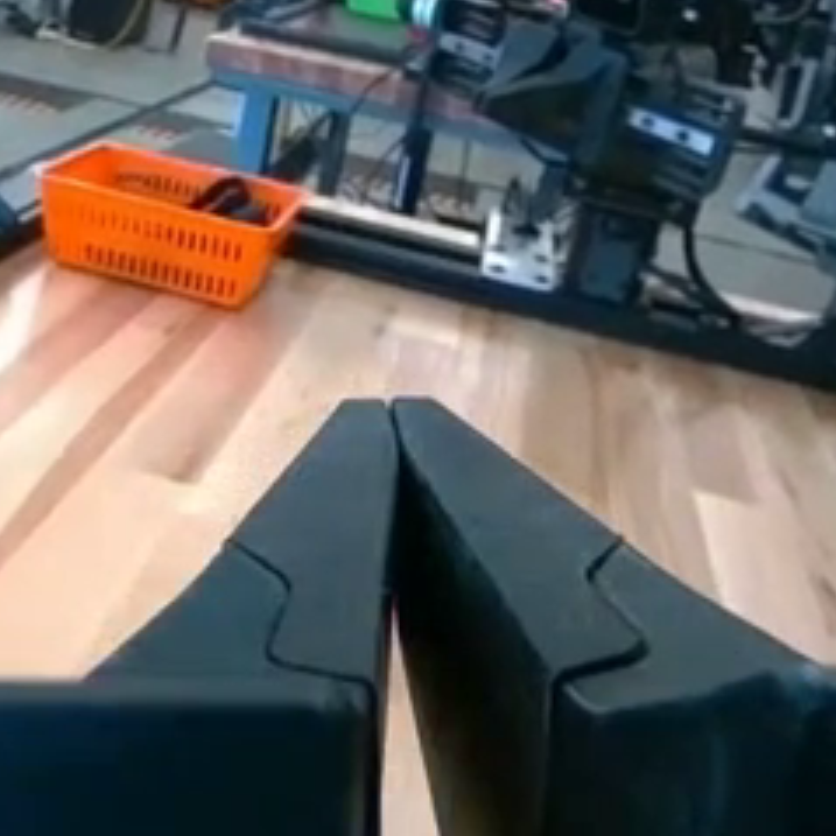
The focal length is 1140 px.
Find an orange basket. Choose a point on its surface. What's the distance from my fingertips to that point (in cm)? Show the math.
Where the fingertips would meet: pixel (399, 456), depth ≈ 11.0 cm
Orange basket: pixel (127, 232), depth ≈ 67.3 cm
Forward = object depth - fingertip depth = 67.3 - 11.0 = 56.3 cm
Right of the fingertips ≈ -10.9 cm
Down from the fingertips ≈ -3.4 cm
Distance = √(forward² + right² + down²) = √(56.3² + (-10.9)² + (-3.4)²) = 57.4 cm
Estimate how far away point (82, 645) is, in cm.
37.1
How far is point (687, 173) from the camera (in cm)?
58.4
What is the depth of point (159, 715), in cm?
3.5
